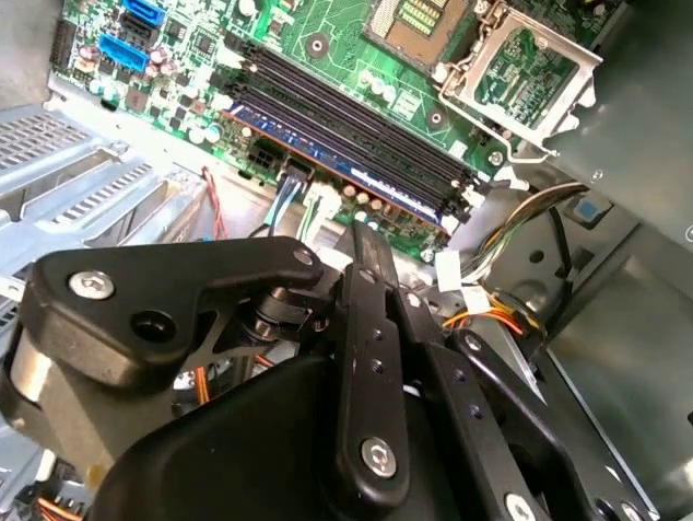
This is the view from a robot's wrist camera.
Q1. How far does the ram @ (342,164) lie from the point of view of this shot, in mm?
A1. 234

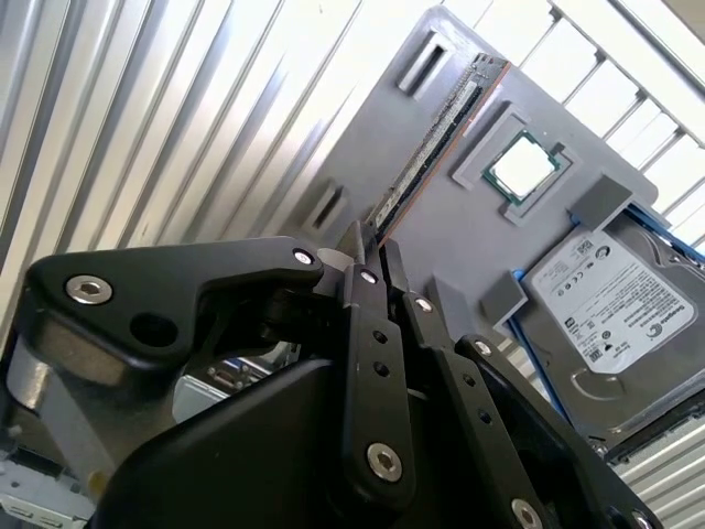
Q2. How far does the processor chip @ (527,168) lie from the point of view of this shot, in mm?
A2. 285

